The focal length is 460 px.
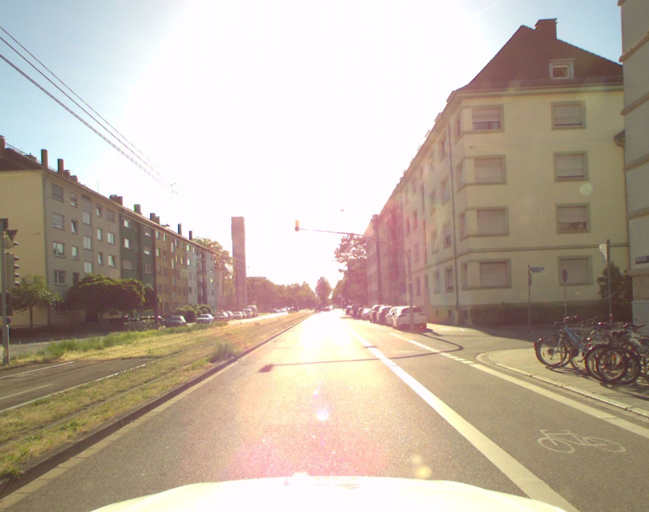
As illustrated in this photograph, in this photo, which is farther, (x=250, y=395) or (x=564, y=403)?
(x=250, y=395)

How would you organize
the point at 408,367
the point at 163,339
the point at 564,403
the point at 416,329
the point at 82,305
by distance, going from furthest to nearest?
1. the point at 82,305
2. the point at 416,329
3. the point at 163,339
4. the point at 408,367
5. the point at 564,403

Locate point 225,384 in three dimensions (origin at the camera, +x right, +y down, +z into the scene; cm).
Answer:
(-204, 261, 913)

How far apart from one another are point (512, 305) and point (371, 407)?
1895 cm

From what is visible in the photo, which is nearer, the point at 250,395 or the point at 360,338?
the point at 250,395

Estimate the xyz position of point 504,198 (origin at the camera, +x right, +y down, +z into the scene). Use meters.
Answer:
(10.71, -3.31, 28.12)

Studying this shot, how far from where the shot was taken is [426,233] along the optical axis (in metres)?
38.9

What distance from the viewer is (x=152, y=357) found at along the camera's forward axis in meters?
14.9

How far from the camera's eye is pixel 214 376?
10.4 meters

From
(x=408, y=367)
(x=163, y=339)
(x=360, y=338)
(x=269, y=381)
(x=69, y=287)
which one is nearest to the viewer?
(x=269, y=381)

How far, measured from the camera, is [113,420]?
5.71 m

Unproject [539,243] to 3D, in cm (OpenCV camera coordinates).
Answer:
(1283, -64, 2782)

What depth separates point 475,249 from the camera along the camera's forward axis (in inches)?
1091

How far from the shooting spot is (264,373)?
34.4 feet

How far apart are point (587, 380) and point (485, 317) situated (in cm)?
1722

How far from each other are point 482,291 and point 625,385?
67.0 feet

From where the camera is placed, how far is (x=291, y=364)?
1215cm

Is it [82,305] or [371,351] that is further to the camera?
[82,305]

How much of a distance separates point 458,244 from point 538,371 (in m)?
21.2

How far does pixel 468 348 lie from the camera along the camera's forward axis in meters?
15.4

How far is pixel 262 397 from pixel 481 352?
8569mm

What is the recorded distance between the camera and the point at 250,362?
12.8 metres

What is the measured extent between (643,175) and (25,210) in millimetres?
47477
